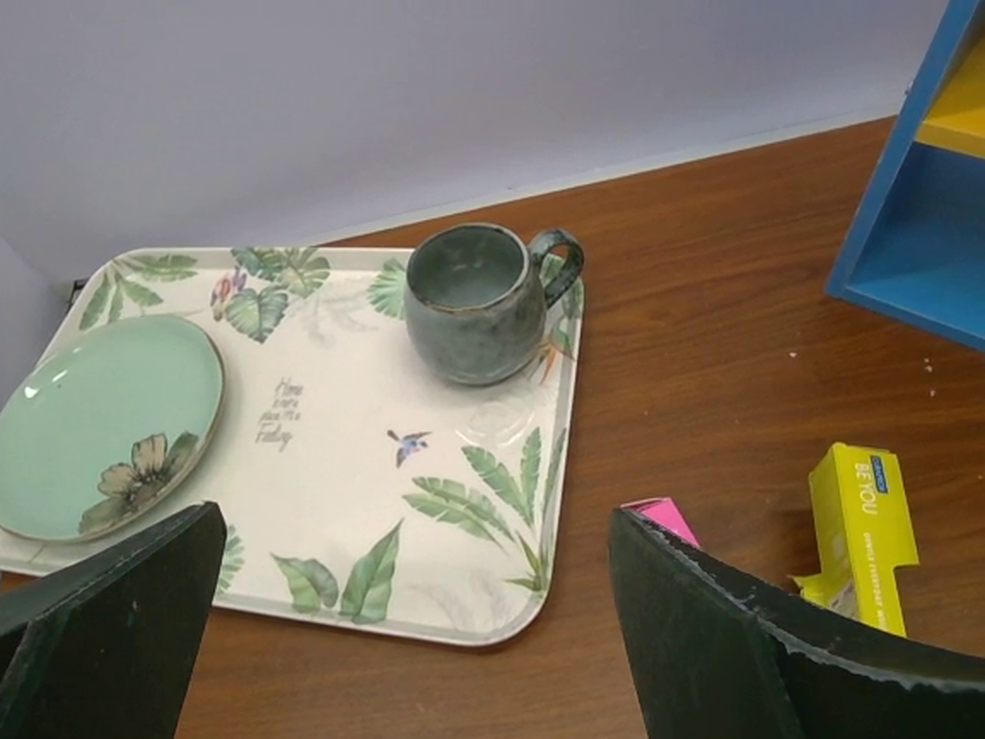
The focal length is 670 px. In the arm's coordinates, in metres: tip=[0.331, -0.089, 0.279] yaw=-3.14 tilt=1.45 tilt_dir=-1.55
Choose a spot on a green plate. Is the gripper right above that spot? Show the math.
Green plate: pixel (103, 430)
Where the gripper would land: (521, 730)
Offset right in the picture ~ -0.305 m
Offset up in the picture ~ 0.217 m
Picture right, in the arm's axes = (cos(yaw), sin(yaw)) = (cos(-3.14), sin(-3.14)) = (-1.000, -0.002)
Picture up, in the arm's axes = (-sin(yaw), cos(yaw)) = (0.002, -1.000)
Move = offset right * picture right + offset up * picture up = -0.305 * (-1.000, -0.002) + 0.217 * (0.002, -1.000) = (0.305, -0.216) m
Goal = tip + move = (0.331, -0.089) + (0.305, -0.216) = (0.636, -0.305) m
Distance to move = sqrt(0.305**2 + (-0.216)**2) = 0.374 m
Lined up (within 0.02 m)? 0.374 >= 0.02, so no
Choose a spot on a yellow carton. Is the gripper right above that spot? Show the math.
Yellow carton: pixel (857, 490)
Where the gripper would land: (521, 730)
Offset right in the picture ~ 0.180 m
Offset up in the picture ~ 0.091 m
Picture right, in the arm's axes = (cos(yaw), sin(yaw)) = (cos(-3.14), sin(-3.14)) = (-1.000, -0.002)
Picture up, in the arm's axes = (-sin(yaw), cos(yaw)) = (0.002, -1.000)
Move = offset right * picture right + offset up * picture up = 0.180 * (-1.000, -0.002) + 0.091 * (0.002, -1.000) = (-0.180, -0.091) m
Goal = tip + move = (0.331, -0.089) + (-0.180, -0.091) = (0.151, -0.180) m
Distance to move = sqrt((-0.180)**2 + (-0.091)**2) = 0.202 m
Lined up (within 0.02 m)? 0.202 >= 0.02, so no
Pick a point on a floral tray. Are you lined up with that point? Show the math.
Floral tray: pixel (388, 495)
Where the gripper would land: (521, 730)
Offset right in the picture ~ -0.079 m
Offset up in the picture ~ 0.146 m
Picture right, in the arm's axes = (cos(yaw), sin(yaw)) = (cos(-3.14), sin(-3.14)) = (-1.000, -0.002)
Picture up, in the arm's axes = (-sin(yaw), cos(yaw)) = (0.002, -1.000)
Move = offset right * picture right + offset up * picture up = -0.079 * (-1.000, -0.002) + 0.146 * (0.002, -1.000) = (0.079, -0.146) m
Goal = tip + move = (0.331, -0.089) + (0.079, -0.146) = (0.410, -0.235) m
Distance to move = sqrt(0.079**2 + (-0.146)**2) = 0.166 m
Lined up (within 0.02 m)? 0.166 >= 0.02, so no
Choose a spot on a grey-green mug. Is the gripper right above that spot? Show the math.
Grey-green mug: pixel (456, 320)
Where the gripper would land: (521, 730)
Offset right in the picture ~ -0.017 m
Offset up in the picture ~ 0.218 m
Picture right, in the arm's axes = (cos(yaw), sin(yaw)) = (cos(-3.14), sin(-3.14)) = (-1.000, -0.002)
Picture up, in the arm's axes = (-sin(yaw), cos(yaw)) = (0.002, -1.000)
Move = offset right * picture right + offset up * picture up = -0.017 * (-1.000, -0.002) + 0.218 * (0.002, -1.000) = (0.017, -0.218) m
Goal = tip + move = (0.331, -0.089) + (0.017, -0.218) = (0.348, -0.307) m
Distance to move = sqrt(0.017**2 + (-0.218)**2) = 0.219 m
Lined up (within 0.02 m)? 0.219 >= 0.02, so no
